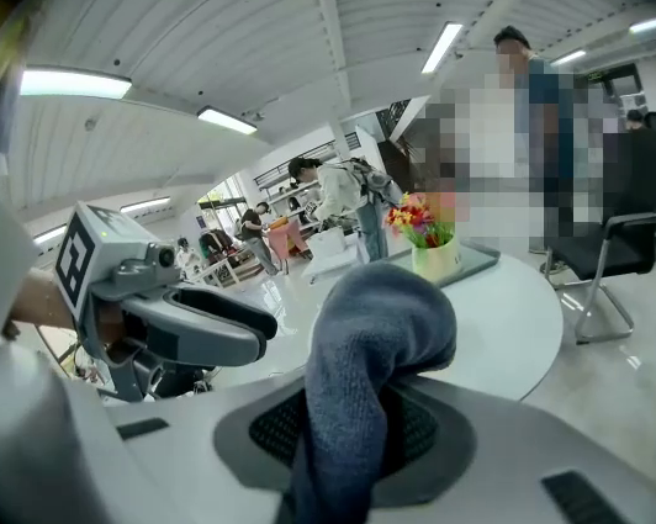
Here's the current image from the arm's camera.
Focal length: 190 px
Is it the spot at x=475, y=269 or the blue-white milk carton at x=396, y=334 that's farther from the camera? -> I can't answer that: there isn't a blue-white milk carton in the photo.
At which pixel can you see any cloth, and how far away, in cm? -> x=368, y=322, 7.5 centimeters
